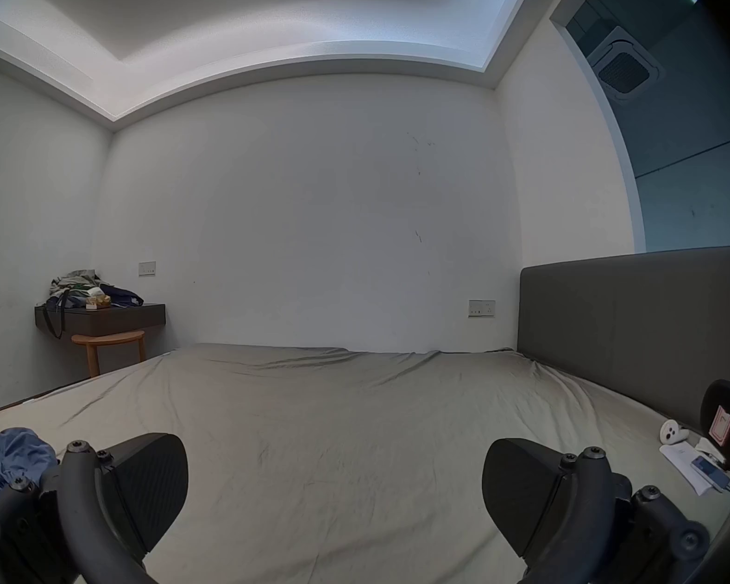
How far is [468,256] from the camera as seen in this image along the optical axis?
1.48m

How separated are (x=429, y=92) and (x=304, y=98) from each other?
84.9 centimetres

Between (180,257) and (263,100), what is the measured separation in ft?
4.03

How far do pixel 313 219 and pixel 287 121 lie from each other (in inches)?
28.69

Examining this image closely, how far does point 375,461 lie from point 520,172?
1.76m

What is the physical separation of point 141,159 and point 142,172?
0.486 ft

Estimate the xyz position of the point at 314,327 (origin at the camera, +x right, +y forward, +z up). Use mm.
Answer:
(-283, 1460, -199)

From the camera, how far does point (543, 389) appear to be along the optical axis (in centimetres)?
81.7

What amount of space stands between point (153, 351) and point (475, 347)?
216.9cm

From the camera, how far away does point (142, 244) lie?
4.679 feet

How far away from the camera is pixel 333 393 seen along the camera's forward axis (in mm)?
836

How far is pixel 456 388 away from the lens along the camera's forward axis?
887mm

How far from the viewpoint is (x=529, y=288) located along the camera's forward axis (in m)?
1.34

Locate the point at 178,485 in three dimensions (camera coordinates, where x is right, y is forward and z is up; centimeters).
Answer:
(-6.2, 5.7, -6.6)

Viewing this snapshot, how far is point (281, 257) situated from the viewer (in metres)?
1.45

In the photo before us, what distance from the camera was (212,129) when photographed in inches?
56.34

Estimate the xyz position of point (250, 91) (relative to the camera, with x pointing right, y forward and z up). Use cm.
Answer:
(-77.8, 143.3, 148.1)

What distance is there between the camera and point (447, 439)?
549mm
